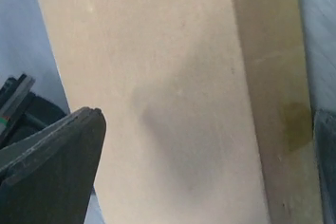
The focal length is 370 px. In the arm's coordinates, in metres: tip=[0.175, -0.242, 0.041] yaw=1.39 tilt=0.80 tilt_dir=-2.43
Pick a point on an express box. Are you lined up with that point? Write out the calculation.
Express box: at (178, 117)
Where the gripper would land if it went straight down: (209, 117)
Gap right in the picture ≈ -0.009 m
Gap up in the picture ≈ 0.000 m
Picture right, in the arm's axes = (cos(yaw), sin(yaw)) = (cos(1.39), sin(1.39)) = (0.180, 0.984)
Picture up, in the arm's axes = (-sin(yaw), cos(yaw)) = (-0.984, 0.180)
Move = gap right × picture right + gap up × picture up = -0.009 × (0.180, 0.984) + 0.000 × (-0.984, 0.180) = (-0.002, -0.009) m
Goal = tip + move = (0.175, -0.242) + (-0.002, -0.009) = (0.173, -0.251) m
Distance to move = √((-0.002)² + (-0.009)²) = 0.009 m
Lined up (within 0.02 m)? 0.009 < 0.02, so yes
